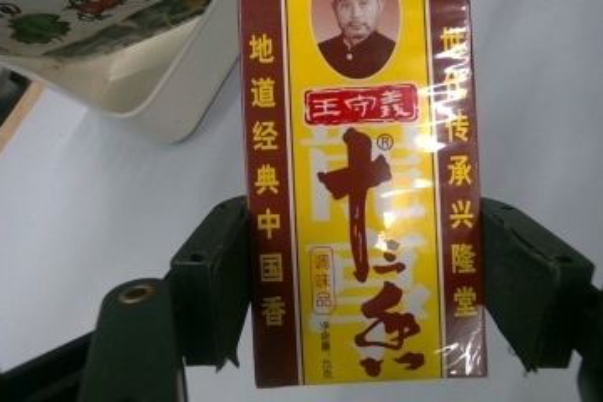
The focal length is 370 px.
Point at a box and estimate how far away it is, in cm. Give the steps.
Position in the image: (359, 106)
Opposite edges: (248, 193), (478, 184)
Span in the image = sqrt((478 - 248)^2 + (193 - 184)^2) = 230 px
Actual span: about 5.1 cm
Distance from the camera = focal length * actual span / span in the image = 370 * 5.1 / 230 = 8.2 cm
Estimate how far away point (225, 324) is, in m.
0.067
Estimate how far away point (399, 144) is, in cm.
8.1
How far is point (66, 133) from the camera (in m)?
0.312
